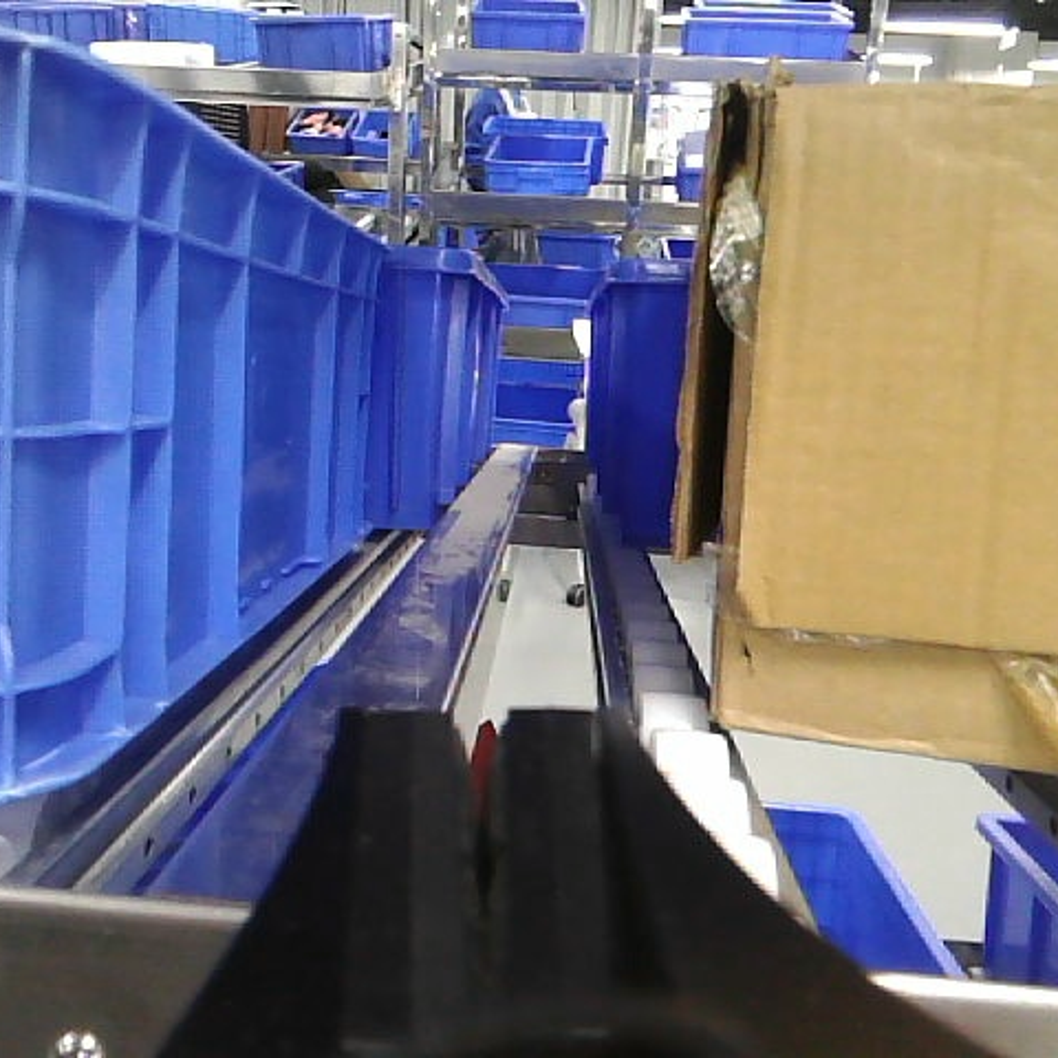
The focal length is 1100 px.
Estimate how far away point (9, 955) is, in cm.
19.4
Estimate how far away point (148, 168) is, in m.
0.265
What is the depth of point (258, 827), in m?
0.235
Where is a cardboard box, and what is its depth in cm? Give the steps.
Location: (964, 375)
Opposite edges: (927, 84), (927, 754)
Apparent size = 754 - 84 = 670 px
Actual size ≈ 18.9 cm
Depth = focal length × actual size / apparent size = 1100 × 18.9 / 670 = 31.0 cm
